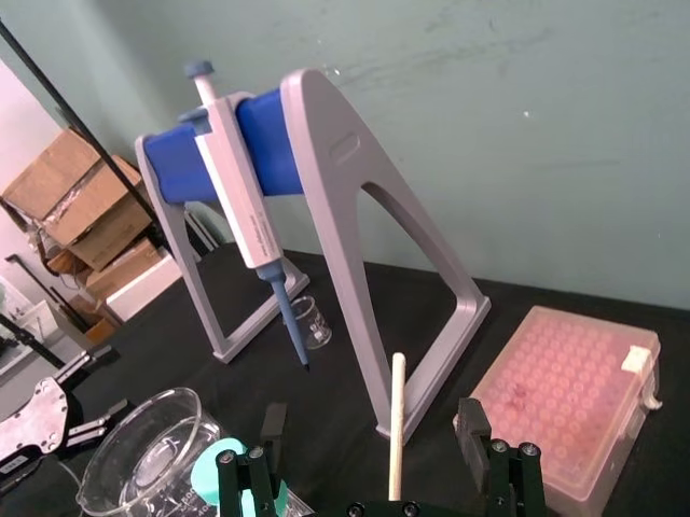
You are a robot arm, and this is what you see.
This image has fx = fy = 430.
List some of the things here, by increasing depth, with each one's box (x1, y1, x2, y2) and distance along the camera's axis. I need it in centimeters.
1. teal plastic object: [191, 438, 288, 517]; 23.9 cm
2. pink pipette tip box: [471, 307, 661, 516]; 25.7 cm
3. gray blue pipette stand: [279, 70, 491, 442]; 26.7 cm
4. glass beaker: [77, 388, 222, 517]; 31.3 cm
5. small clear glass cup: [291, 295, 332, 350]; 47.7 cm
6. brown cardboard box: [2, 129, 99, 220]; 159.0 cm
7. brown cardboard box: [42, 156, 141, 247]; 165.1 cm
8. brown cardboard box: [86, 238, 161, 301]; 172.0 cm
9. brown cardboard box: [68, 194, 151, 271]; 173.3 cm
10. brown cardboard box: [85, 319, 116, 346]; 203.5 cm

